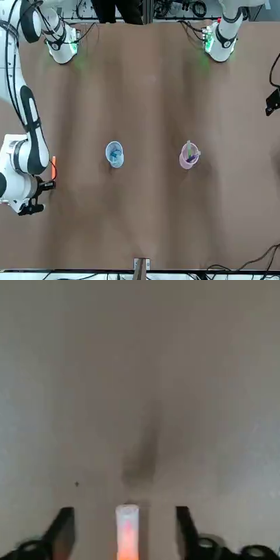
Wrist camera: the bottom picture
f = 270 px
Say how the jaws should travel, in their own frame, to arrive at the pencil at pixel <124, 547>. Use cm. Left 0.3 cm; down 3.6 cm; forward 2.5 cm.
